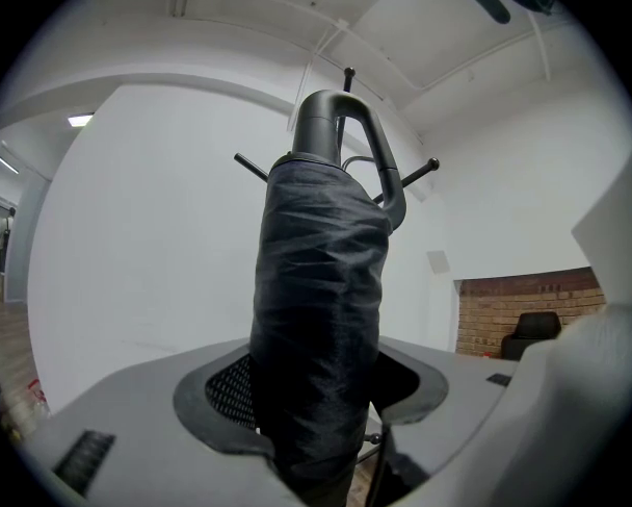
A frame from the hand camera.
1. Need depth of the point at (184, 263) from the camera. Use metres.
0.411 m.
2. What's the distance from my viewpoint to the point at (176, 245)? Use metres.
0.404 m.
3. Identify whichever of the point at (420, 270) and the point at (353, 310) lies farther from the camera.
The point at (420, 270).
